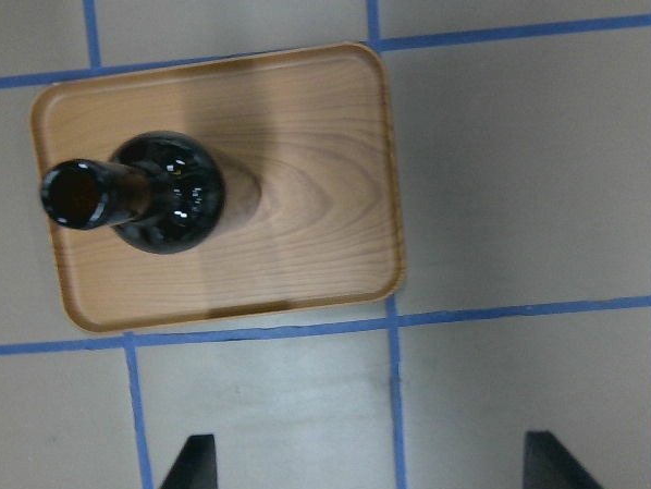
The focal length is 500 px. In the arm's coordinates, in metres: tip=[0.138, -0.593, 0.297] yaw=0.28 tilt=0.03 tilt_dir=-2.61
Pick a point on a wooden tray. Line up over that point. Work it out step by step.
Wooden tray: at (301, 117)
Going straight down, the gripper lands at: (351, 289)
Offset right in the picture: about -0.044 m
Offset up in the picture: about 0.152 m
Picture right, in the arm's axes = (cos(yaw), sin(yaw)) = (cos(0.28), sin(0.28)) = (0.961, 0.276)
Picture up, in the arm's axes = (-sin(yaw), cos(yaw)) = (-0.276, 0.961)
Move = offset right * picture right + offset up * picture up = -0.044 * (0.961, 0.276) + 0.152 * (-0.276, 0.961) = (-0.084, 0.134) m
Target = tip + move = (0.138, -0.593) + (-0.084, 0.134) = (0.054, -0.459) m
Length of the move = sqrt((-0.084)^2 + 0.134^2) = 0.158 m
Lined up to begin with (within 0.02 m)? 0.158 >= 0.02, so no
